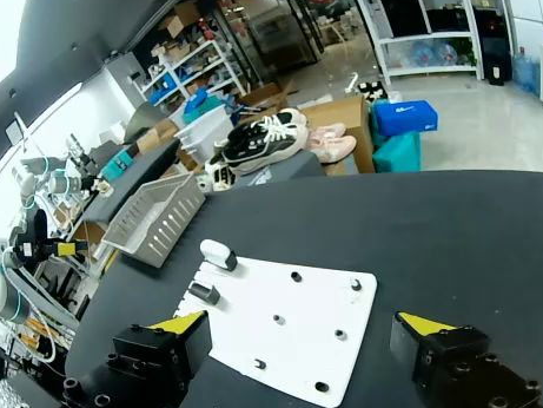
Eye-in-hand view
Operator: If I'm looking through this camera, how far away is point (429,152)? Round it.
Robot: 5 feet
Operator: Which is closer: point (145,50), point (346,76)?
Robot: Point (346,76)
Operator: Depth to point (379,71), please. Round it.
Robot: 9 feet
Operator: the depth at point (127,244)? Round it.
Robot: 2 feet
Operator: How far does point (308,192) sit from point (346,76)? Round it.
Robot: 11 feet
